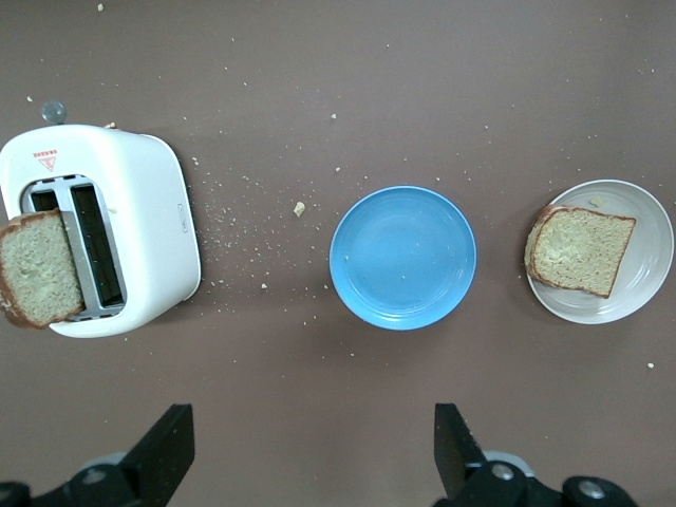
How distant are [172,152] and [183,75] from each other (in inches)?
4.06

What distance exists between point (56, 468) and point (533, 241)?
31.36 inches

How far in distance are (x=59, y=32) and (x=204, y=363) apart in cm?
48.8

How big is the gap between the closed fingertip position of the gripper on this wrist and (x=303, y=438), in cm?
51.4

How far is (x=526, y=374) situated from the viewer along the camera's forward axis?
1.971 feet

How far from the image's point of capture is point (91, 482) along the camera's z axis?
0.100 m

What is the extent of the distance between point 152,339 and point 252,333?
15.1cm

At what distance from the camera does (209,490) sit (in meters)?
0.649

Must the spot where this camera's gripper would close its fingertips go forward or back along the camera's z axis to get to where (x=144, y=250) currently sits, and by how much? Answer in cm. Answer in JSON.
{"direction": "forward", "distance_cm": 26.3}

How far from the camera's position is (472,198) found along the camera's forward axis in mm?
558

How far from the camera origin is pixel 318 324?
59.5 centimetres

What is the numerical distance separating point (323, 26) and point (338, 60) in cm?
4.5

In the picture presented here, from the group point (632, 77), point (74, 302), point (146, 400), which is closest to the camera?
point (74, 302)

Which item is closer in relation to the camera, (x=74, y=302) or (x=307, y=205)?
(x=74, y=302)

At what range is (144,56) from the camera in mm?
534

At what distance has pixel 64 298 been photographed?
41.3 cm

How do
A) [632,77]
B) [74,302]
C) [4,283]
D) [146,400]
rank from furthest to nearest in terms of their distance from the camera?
[146,400], [632,77], [74,302], [4,283]

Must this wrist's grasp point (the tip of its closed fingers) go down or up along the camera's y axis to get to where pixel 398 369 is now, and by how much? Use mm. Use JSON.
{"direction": "down", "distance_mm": 102}

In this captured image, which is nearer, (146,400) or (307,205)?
(307,205)

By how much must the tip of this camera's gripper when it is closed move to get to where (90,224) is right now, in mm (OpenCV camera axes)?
(-252, -97, 260)

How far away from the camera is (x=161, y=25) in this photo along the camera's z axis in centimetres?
52.7

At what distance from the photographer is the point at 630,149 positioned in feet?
1.776

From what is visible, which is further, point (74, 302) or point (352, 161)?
point (352, 161)

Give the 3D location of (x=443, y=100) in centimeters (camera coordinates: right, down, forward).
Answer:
(13.4, -20.7, 53.6)

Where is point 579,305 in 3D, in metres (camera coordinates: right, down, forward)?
(0.334, 0.067, 0.570)

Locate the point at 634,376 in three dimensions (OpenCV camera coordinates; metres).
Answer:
(0.431, 0.174, 0.597)

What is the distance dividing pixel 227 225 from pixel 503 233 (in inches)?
15.10
